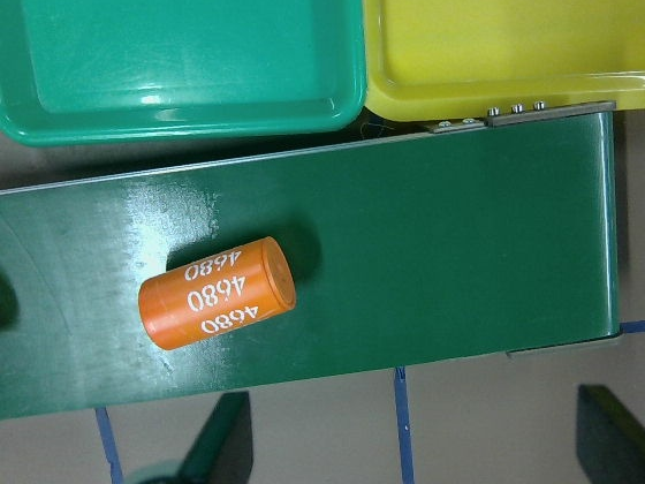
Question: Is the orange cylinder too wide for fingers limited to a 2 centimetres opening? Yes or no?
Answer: yes

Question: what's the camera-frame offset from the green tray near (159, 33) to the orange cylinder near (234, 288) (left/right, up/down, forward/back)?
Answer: right: 6.7 centimetres, then down: 16.5 centimetres, then back: 6.1 centimetres

